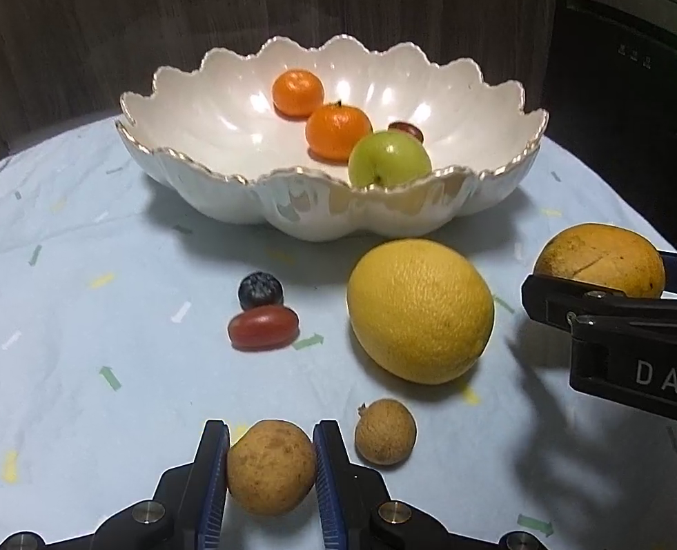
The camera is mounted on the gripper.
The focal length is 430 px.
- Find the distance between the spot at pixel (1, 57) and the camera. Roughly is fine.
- 44 cm
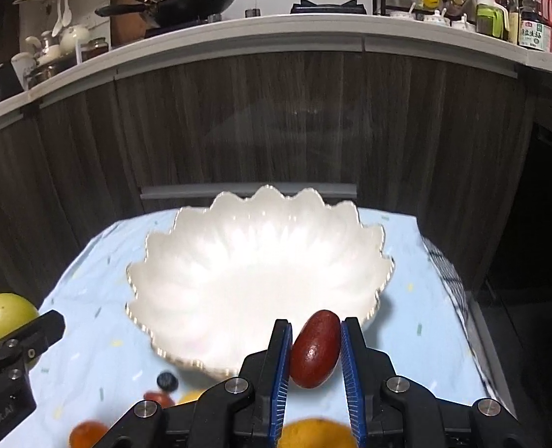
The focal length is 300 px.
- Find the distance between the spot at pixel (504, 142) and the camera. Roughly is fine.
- 54 cm
